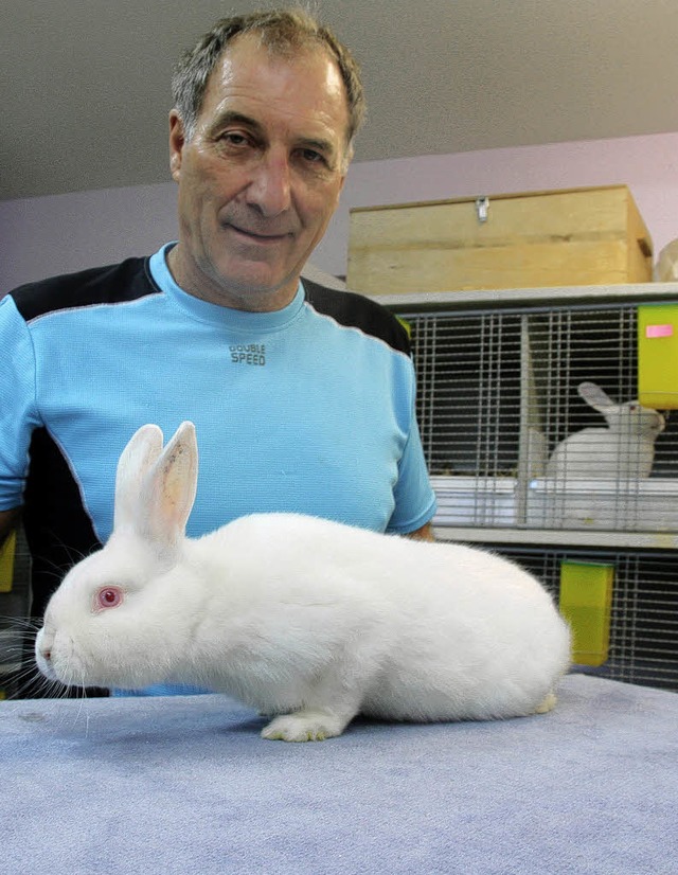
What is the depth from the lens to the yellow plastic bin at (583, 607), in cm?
252.1
